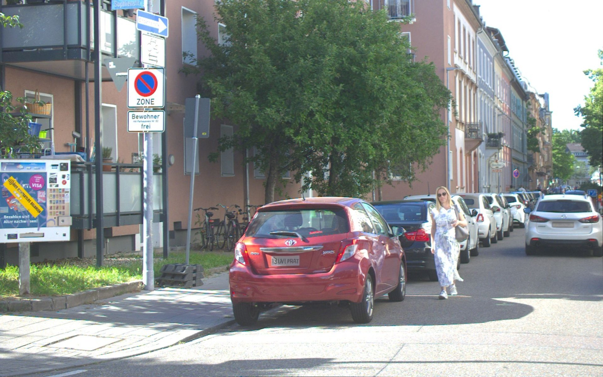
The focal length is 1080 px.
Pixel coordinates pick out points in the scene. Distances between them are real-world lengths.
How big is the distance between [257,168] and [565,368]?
23.3m

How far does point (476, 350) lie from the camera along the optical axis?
34.1ft

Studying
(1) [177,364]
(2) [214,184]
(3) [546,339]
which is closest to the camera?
(1) [177,364]

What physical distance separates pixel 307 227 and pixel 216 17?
1721 centimetres

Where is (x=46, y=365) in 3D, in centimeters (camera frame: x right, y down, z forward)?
(-238, 169, 1013)

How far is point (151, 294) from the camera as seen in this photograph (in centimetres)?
1569

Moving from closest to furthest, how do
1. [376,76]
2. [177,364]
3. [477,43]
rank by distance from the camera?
[177,364] → [376,76] → [477,43]

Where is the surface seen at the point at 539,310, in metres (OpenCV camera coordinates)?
(3.05, 1.59, 13.66)

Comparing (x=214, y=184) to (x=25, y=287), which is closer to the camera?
(x=25, y=287)

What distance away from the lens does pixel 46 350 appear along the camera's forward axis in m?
10.9

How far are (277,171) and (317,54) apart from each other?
8703mm

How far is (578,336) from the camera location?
37.2 feet

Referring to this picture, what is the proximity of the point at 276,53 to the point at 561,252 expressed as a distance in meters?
8.45

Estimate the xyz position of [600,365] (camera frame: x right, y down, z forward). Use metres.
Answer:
(2.68, 1.60, 9.57)

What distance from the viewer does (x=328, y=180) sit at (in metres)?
34.5

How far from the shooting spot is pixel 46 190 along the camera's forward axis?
13.4 meters

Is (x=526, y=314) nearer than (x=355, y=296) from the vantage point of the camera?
No

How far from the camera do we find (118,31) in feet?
61.3

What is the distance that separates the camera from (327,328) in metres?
12.5

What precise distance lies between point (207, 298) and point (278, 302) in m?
3.12

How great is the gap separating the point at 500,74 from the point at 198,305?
6549 centimetres

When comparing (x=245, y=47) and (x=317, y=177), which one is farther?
(x=317, y=177)

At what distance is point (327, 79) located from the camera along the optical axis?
24.9 meters
